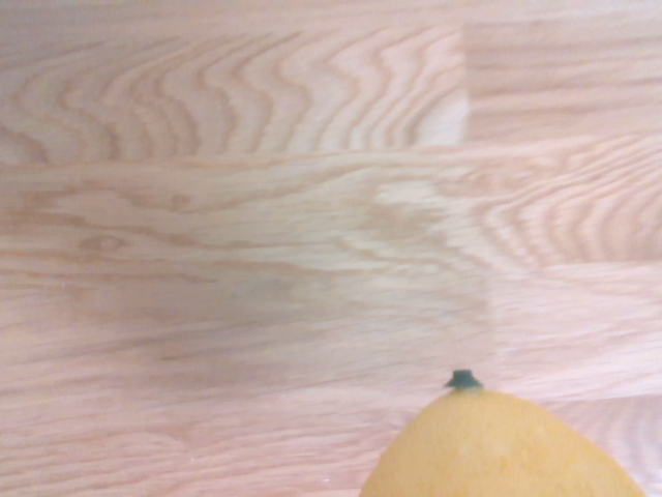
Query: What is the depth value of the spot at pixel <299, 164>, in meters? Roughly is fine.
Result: around 0.23 meters
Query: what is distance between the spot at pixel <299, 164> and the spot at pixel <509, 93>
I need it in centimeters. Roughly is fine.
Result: around 8 centimeters
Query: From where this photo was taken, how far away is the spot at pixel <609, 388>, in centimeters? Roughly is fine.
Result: around 24 centimeters
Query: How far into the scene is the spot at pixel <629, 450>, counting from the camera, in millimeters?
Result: around 236 millimeters
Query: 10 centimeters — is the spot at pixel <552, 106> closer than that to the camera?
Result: no
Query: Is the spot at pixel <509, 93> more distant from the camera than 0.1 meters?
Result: yes
